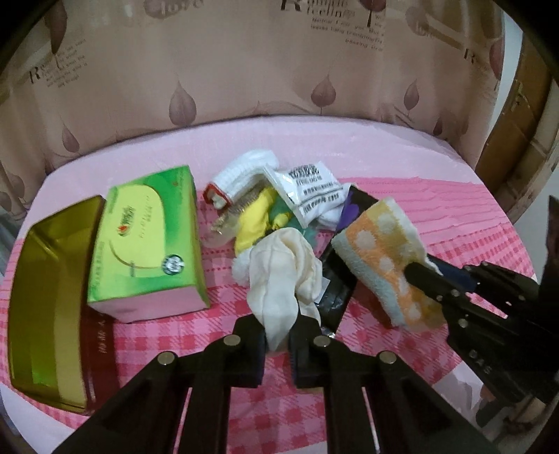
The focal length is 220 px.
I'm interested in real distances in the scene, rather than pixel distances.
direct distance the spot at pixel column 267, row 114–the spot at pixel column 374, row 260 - 37.3 centimetres
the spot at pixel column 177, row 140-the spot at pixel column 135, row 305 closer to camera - the spot at pixel column 135, row 305
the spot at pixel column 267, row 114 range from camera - 38.9 centimetres
